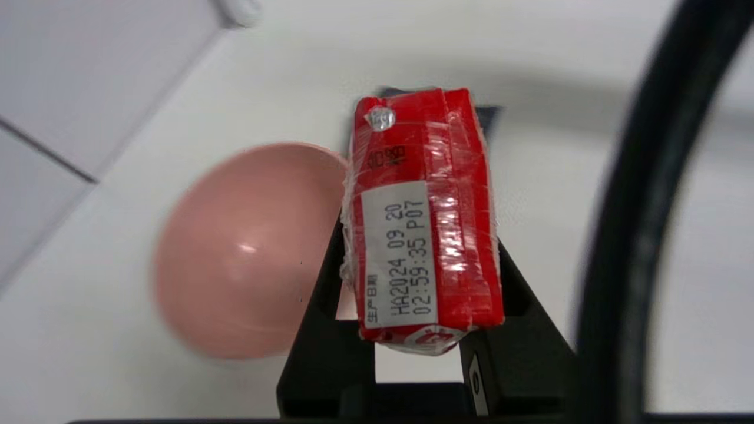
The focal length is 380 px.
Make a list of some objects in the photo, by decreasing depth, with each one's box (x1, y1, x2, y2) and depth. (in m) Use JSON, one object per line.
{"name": "dark blue object", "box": [377, 87, 503, 143], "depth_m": 0.340}
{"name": "pink bowl", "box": [154, 143, 346, 359], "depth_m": 0.303}

